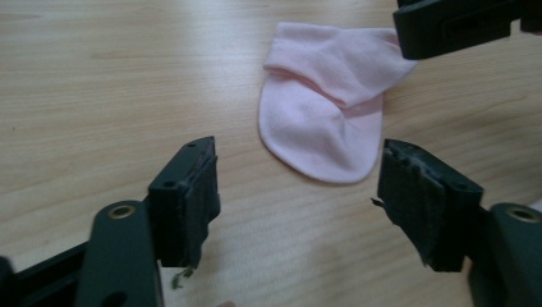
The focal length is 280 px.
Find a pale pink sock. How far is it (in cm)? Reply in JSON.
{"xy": [334, 67], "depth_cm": 16.8}
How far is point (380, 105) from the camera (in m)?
0.182
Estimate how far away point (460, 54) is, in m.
0.245
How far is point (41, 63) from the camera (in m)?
0.168
